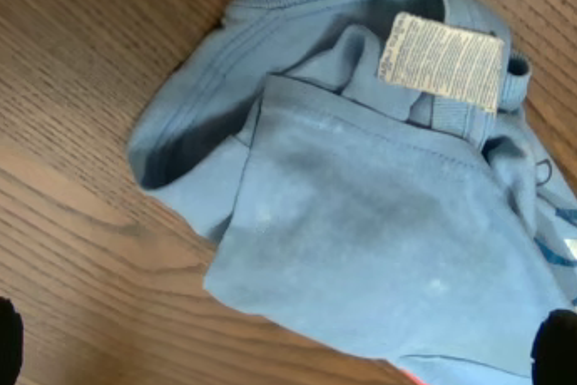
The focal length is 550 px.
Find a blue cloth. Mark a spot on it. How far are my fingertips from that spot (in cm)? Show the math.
Where the fingertips would meet: pixel (275, 330), depth ~ 9.5 cm
Blue cloth: pixel (382, 201), depth ~ 22.1 cm
Forward = object depth - fingertip depth = 22.1 - 9.5 = 12.6 cm
Right of the fingertips ~ 4.2 cm
Down from the fingertips ~ -0.8 cm
Total distance = sqrt(forward**2 + right**2 + down**2) = sqrt(12.6**2 + 4.2**2 + (-0.8)**2) = 13.3 cm
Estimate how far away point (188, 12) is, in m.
0.216
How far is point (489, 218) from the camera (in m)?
0.225
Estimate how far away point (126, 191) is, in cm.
24.9
